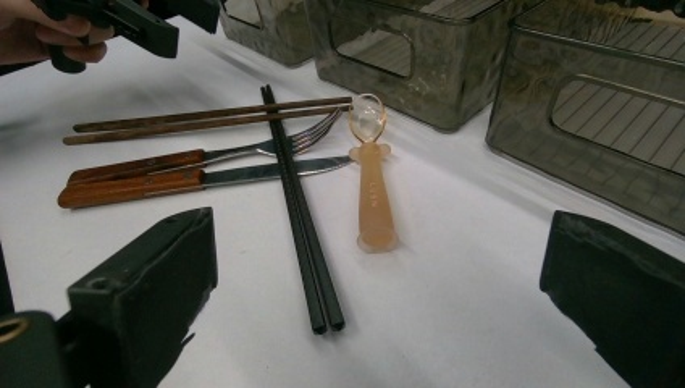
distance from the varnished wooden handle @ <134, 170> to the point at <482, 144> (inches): 9.5
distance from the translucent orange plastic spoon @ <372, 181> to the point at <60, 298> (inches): 7.3
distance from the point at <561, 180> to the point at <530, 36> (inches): 3.2
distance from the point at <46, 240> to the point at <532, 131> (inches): 12.1
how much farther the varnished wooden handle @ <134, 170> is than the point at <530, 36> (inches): 3.1
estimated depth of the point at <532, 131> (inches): 7.7
